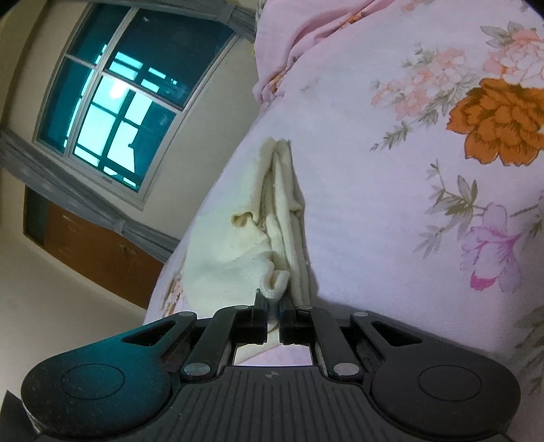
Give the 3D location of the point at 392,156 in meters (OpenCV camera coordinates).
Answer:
(0.070, -0.045, 0.130)

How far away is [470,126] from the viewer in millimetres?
85

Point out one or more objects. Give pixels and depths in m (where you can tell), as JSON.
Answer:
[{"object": "window", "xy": [112, 99]}, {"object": "wooden cabinet", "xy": [99, 248], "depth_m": 2.128}]

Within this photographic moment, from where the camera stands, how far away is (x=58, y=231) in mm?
1992

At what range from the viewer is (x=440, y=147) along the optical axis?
0.100m

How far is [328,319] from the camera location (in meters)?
0.086

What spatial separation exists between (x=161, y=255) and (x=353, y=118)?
6.844 feet

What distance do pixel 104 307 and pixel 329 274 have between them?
10.020ft

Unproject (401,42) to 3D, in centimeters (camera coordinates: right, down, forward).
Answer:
(13.2, -19.8, 17.8)

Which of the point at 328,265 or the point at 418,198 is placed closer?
the point at 418,198

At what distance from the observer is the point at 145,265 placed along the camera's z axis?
7.389ft

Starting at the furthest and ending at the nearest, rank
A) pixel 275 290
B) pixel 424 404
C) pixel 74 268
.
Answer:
pixel 74 268 → pixel 275 290 → pixel 424 404

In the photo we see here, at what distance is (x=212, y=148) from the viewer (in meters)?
1.741

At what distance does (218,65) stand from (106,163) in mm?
1251

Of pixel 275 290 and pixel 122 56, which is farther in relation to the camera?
pixel 122 56

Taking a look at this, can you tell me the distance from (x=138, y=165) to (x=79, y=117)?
2.515 feet

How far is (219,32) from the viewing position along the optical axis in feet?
4.355

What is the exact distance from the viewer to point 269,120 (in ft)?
1.784
